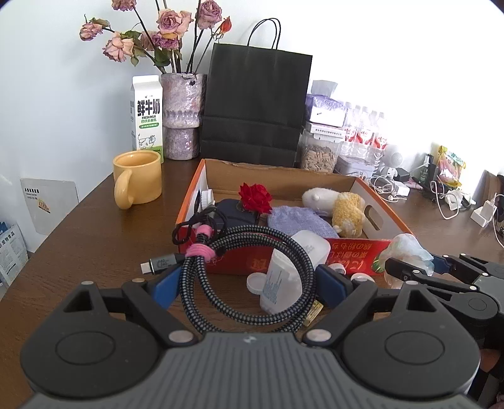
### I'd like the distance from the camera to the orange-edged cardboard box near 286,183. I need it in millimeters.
467mm.

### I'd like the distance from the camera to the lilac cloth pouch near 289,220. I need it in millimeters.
379mm.

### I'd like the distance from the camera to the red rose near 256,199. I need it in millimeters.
352mm.

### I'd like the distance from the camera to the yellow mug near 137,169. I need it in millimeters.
364mm.

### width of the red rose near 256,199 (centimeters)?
4.9cm or so.

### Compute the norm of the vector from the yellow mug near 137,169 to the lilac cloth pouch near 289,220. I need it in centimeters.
roughly 27.0cm

